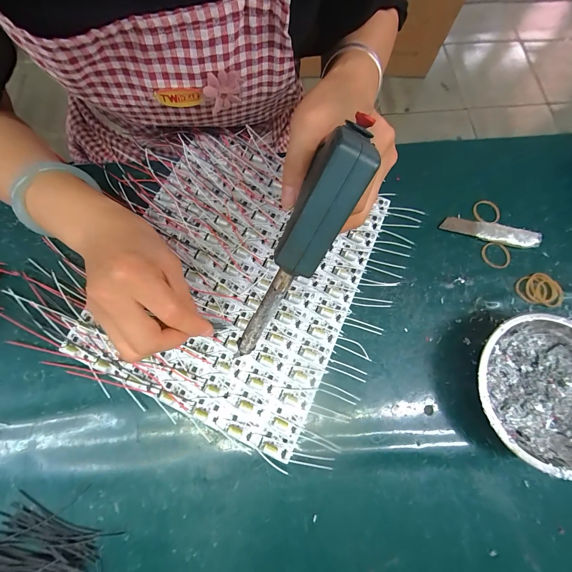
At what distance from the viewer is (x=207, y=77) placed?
8.87 inches

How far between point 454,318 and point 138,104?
36.6 cm

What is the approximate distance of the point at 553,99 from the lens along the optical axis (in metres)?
1.208

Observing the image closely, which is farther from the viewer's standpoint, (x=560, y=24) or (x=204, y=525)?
(x=560, y=24)

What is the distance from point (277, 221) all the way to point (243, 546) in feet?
0.983

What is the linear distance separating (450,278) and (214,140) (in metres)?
0.309

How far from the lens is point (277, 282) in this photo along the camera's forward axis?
188mm

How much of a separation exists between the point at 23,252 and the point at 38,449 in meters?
0.194

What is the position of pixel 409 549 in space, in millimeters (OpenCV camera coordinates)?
(103, 220, 229)

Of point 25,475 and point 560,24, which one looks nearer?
point 25,475

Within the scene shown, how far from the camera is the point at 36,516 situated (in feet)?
0.760

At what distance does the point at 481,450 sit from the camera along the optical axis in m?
0.253

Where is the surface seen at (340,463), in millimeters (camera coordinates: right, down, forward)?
(49, 159, 247)

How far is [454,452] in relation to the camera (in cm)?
24.9

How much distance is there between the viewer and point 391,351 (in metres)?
0.275

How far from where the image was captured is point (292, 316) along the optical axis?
0.911ft

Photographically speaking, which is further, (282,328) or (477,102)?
(477,102)

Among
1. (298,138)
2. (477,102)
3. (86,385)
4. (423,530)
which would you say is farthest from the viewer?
(477,102)

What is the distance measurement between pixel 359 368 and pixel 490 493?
0.151m

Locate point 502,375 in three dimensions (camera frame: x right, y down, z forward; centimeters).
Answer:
(20.8, 8.6, 26.4)

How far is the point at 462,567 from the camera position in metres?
0.227

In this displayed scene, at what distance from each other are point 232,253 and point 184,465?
20.3cm

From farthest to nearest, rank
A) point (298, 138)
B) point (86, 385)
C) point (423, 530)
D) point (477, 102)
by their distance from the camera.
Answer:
point (477, 102), point (86, 385), point (423, 530), point (298, 138)
